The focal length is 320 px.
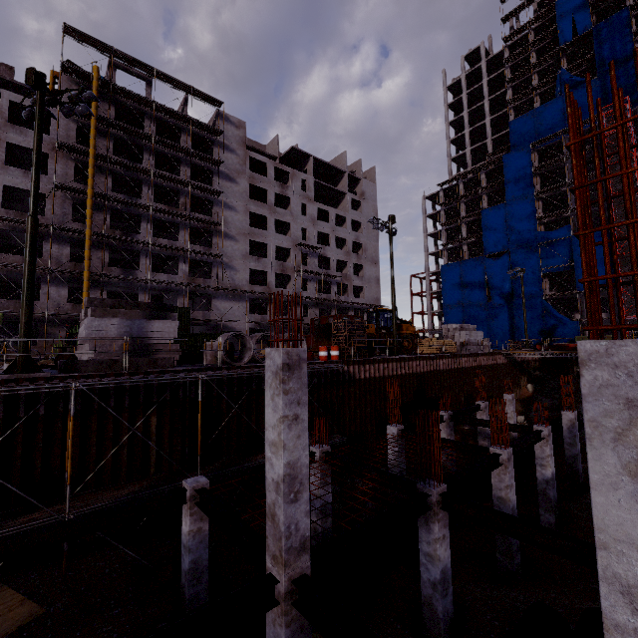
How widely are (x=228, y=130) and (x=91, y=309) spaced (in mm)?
37435

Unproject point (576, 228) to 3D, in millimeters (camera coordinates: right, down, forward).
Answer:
(37664, -13186, 46625)

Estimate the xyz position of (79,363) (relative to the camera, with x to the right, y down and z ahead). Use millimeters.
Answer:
(-9506, 1759, 12648)

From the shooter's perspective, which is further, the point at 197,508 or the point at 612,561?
the point at 197,508

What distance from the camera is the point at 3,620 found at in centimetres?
495

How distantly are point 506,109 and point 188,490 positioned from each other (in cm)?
7590

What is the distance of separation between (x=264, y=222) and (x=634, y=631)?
5103 centimetres

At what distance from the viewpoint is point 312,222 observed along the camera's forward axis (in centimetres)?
5106

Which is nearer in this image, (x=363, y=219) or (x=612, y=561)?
(x=612, y=561)

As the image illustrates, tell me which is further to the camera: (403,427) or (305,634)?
(403,427)

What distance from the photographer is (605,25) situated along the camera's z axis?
4662 centimetres

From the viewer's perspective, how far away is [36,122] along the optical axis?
39.1 ft

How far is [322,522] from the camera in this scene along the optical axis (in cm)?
1244

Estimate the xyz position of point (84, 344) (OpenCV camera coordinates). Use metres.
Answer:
(-11.39, 1.23, 15.48)

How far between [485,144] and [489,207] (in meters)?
17.2

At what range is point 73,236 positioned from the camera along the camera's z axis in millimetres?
31047

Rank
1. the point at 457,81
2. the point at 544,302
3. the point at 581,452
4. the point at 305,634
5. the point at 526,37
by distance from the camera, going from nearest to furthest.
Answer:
1. the point at 305,634
2. the point at 581,452
3. the point at 544,302
4. the point at 526,37
5. the point at 457,81

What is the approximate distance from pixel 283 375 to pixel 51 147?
128 feet

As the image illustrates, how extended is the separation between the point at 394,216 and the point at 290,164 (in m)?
36.2

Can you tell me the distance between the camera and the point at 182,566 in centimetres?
954

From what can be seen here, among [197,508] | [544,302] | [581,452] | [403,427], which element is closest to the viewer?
[197,508]

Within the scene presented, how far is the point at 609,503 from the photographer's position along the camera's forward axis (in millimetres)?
2436

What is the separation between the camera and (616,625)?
2.38 metres
